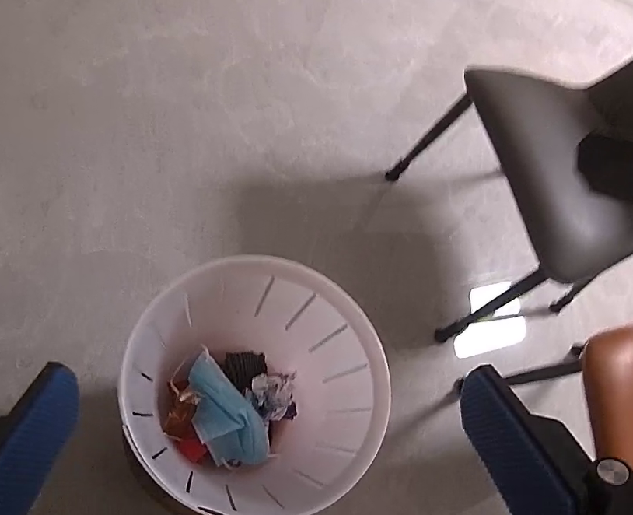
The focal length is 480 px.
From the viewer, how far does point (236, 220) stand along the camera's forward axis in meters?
1.054

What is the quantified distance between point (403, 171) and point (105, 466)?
0.957m

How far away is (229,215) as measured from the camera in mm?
1053

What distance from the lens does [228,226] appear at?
1043 mm

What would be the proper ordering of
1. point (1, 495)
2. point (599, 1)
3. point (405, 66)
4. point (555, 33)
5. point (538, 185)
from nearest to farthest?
1. point (1, 495)
2. point (538, 185)
3. point (405, 66)
4. point (555, 33)
5. point (599, 1)

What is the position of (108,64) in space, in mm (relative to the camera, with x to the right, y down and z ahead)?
(-544, -515, 1113)

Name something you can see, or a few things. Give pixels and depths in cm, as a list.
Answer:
- white slotted bin (340,329): 49.2 cm
- blue face mask (228,412): 55.1 cm

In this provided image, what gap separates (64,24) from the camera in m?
1.121

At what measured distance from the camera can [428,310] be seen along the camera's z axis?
1.115m

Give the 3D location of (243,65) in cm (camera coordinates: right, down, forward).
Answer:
(-19.3, -52.7, 123.3)

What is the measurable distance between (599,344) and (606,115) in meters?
0.546

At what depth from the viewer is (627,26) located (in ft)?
7.774

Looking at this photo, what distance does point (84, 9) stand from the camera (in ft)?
3.801

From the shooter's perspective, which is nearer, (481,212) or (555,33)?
(481,212)

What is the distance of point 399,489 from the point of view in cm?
93.7

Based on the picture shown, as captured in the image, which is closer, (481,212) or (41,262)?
(41,262)

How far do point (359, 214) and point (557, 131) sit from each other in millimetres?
512

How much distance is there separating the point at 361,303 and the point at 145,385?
66.4cm
